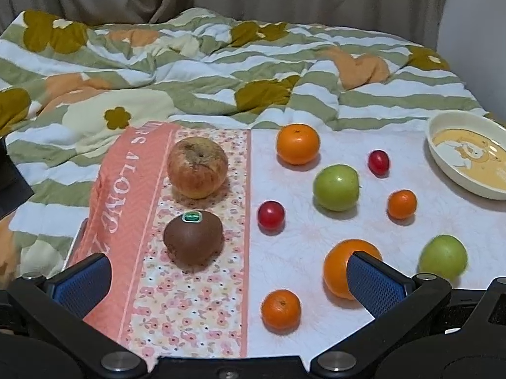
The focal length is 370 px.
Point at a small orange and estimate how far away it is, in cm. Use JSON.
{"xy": [296, 139], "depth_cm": 45.8}
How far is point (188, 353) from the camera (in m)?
0.292
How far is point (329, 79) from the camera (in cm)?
95.3
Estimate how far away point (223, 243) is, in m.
0.386
